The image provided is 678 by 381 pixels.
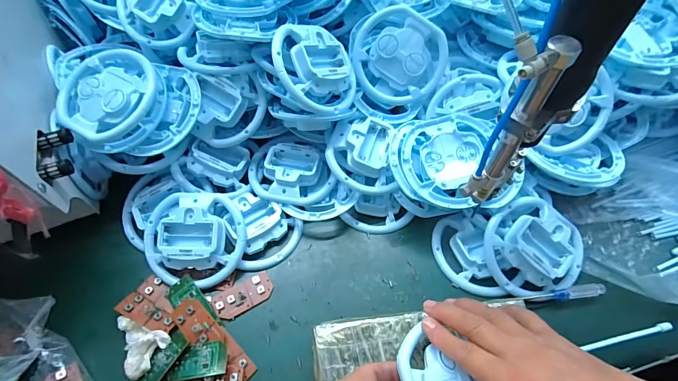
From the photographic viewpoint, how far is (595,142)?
397mm

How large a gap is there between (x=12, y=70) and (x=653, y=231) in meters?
0.686

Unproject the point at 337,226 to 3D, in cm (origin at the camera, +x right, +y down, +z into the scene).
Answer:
(-0.2, 4.3, 42.7)

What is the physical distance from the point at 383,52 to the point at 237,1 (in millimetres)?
164

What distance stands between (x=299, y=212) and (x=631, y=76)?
376 millimetres

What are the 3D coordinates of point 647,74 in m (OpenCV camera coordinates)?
(0.315, -0.118, 0.366)

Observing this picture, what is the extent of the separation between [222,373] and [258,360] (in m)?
0.033

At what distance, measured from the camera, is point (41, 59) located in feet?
1.304

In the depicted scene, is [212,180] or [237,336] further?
[212,180]

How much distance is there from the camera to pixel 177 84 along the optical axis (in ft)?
1.251

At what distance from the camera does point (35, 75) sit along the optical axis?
0.372 metres

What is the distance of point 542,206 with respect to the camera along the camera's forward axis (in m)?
0.377

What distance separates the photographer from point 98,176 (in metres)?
0.399

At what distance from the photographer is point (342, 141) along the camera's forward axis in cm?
39.7

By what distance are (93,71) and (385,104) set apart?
0.318m

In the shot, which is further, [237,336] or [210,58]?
[210,58]

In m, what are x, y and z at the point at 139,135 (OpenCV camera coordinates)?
(-0.202, -0.056, 0.362)

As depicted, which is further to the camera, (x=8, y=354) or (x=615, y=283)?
(x=615, y=283)

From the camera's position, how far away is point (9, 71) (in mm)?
329

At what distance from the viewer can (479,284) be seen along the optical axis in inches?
14.75

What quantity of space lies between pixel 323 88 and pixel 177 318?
26.8 centimetres
